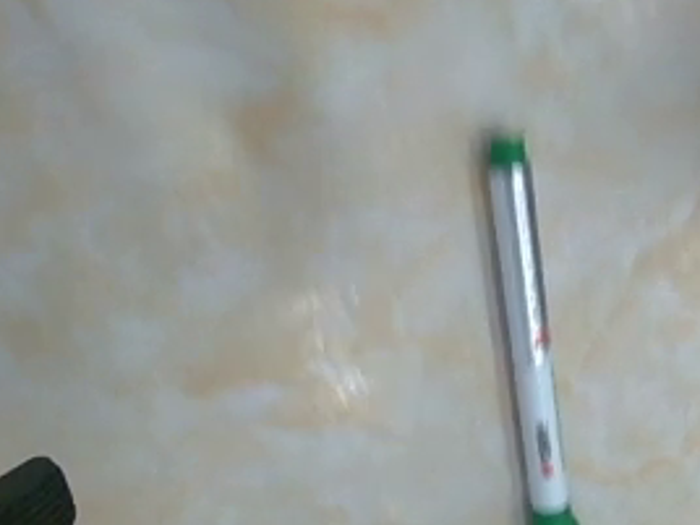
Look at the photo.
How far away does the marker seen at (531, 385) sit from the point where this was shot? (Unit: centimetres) 30.1
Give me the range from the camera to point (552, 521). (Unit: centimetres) 30.6
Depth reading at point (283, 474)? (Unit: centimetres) 29.2
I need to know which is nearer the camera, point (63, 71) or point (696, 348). point (63, 71)
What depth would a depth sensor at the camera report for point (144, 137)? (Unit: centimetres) 27.1
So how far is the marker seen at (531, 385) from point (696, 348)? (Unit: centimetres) 4.9
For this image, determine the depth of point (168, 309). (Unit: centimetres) 27.9
